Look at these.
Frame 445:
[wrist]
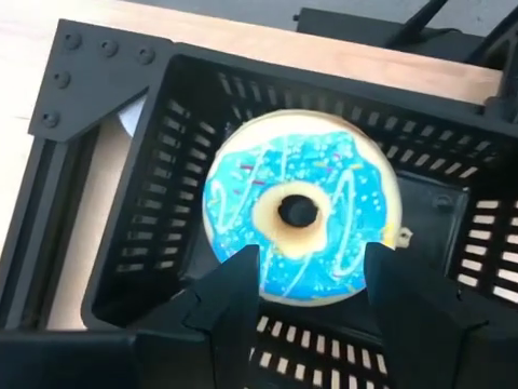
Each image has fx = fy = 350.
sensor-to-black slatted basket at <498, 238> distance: 132mm
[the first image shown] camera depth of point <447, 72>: 167mm
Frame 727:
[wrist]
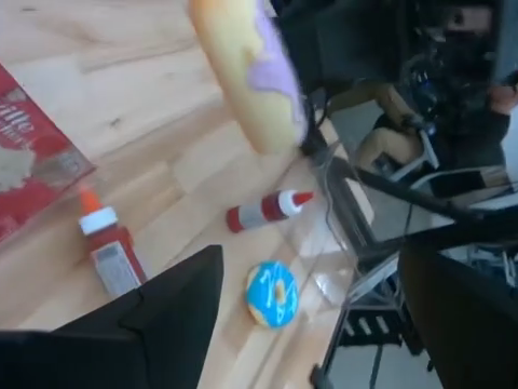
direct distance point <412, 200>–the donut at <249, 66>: 571mm
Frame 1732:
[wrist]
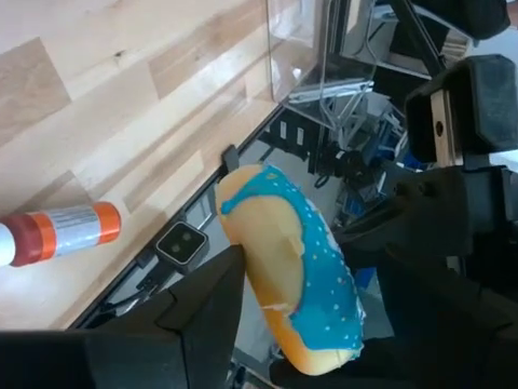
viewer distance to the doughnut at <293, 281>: 104mm
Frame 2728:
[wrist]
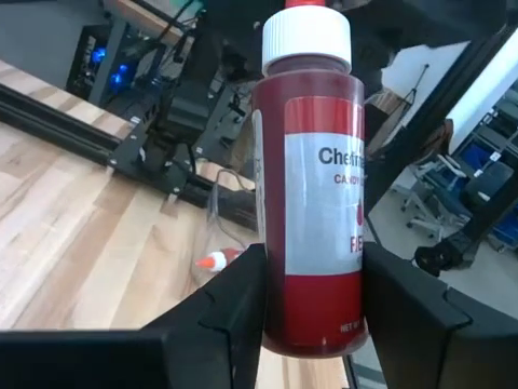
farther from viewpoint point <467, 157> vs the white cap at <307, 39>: point <467, 157>
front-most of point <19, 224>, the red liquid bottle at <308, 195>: the red liquid bottle at <308, 195>
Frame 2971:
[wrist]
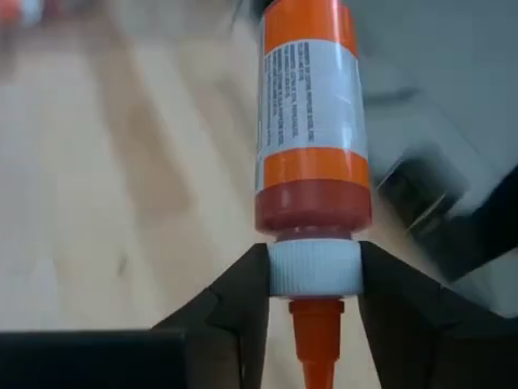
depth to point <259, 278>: 81mm
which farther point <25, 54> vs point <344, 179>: point <25, 54>
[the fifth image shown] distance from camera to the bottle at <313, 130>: 96mm
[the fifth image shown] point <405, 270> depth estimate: 81mm
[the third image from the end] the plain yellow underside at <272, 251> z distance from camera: 106mm
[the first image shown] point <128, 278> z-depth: 148mm
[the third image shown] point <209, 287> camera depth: 74mm
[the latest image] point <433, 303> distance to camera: 65mm
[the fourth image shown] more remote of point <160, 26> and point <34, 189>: point <160, 26>
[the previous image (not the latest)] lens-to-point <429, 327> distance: 62mm
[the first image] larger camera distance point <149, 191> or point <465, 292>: point <149, 191>
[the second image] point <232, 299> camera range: 415mm
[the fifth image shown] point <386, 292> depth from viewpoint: 78mm
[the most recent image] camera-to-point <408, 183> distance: 259mm
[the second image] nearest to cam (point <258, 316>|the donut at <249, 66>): the donut at <249, 66>
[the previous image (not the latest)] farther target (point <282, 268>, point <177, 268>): point <177, 268>
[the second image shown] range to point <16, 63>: 310mm
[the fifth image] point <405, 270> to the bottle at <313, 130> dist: 44mm
